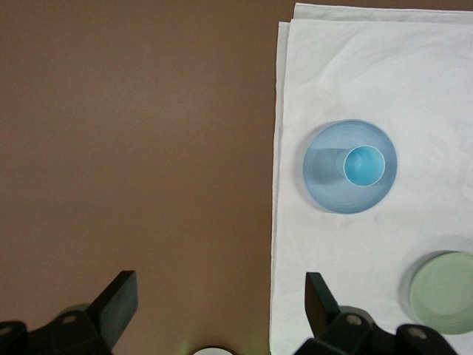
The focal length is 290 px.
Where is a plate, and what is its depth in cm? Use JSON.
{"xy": [332, 191], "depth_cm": 61.5}
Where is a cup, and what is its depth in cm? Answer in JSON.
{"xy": [360, 164], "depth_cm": 58.1}
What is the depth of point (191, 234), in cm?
64.5
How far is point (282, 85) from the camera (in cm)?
59.1
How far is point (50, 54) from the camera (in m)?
0.595
